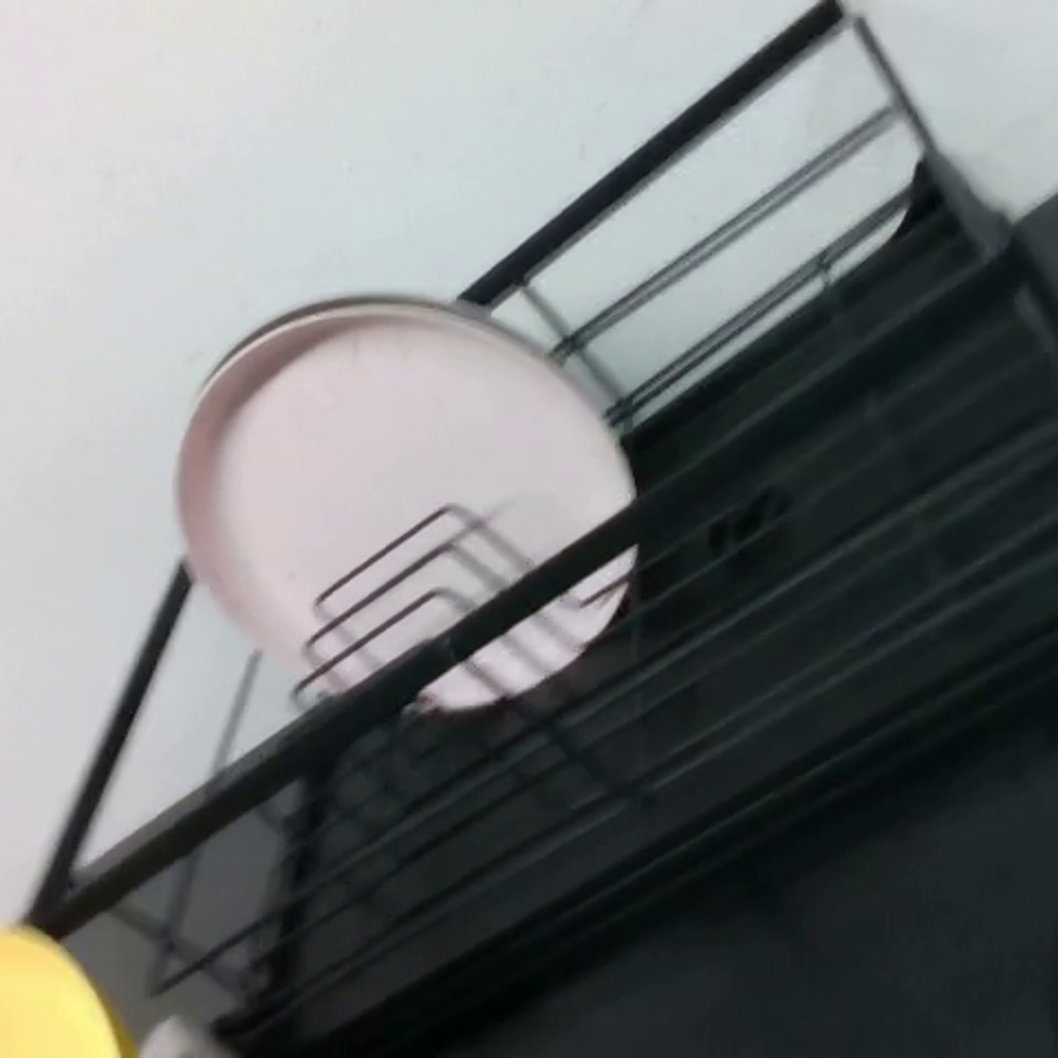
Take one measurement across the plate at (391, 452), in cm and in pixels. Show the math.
Actual size ≈ 18.2 cm
Edge pixels: (200, 583), (539, 352)
Apparent size = √((539 − 200)² + (583 − 352)²) = 410 px
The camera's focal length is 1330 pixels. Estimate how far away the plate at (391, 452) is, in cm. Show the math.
Depth = focal length × actual size ÷ apparent size = 1330 × 18.2 ÷ 410 = 59.0 cm
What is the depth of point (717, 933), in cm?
43.1
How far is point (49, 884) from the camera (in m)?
0.496
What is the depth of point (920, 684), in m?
0.433
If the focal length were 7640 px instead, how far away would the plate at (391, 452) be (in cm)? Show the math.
Depth = focal length × actual size ÷ apparent size = 7640 × 18.2 ÷ 410 = 339.1 cm
